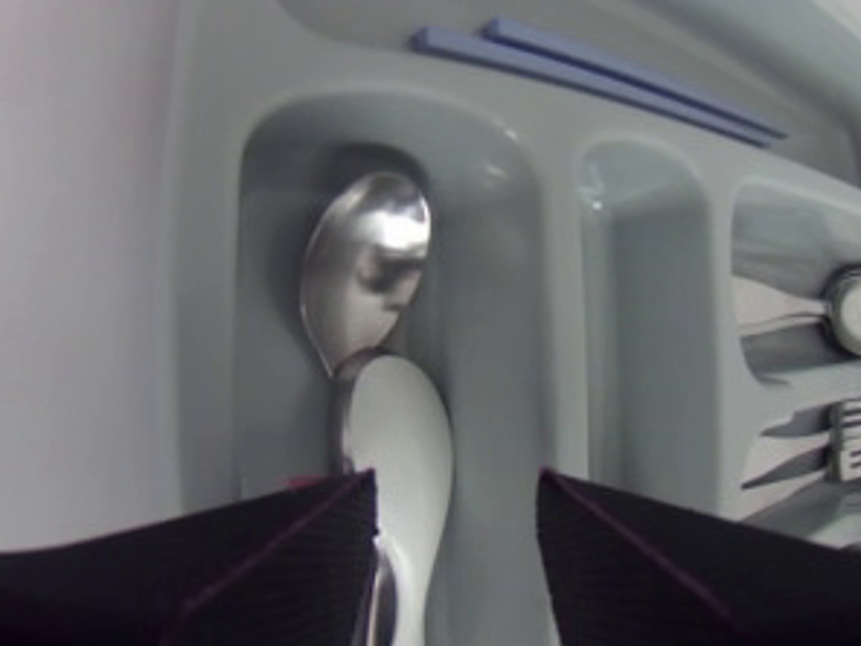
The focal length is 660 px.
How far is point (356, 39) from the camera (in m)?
0.15
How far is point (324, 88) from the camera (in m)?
0.10
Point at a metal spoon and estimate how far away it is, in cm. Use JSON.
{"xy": [367, 257], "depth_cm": 13.0}
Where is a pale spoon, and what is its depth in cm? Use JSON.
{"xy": [399, 446], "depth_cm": 13.3}
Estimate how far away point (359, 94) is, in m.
0.11
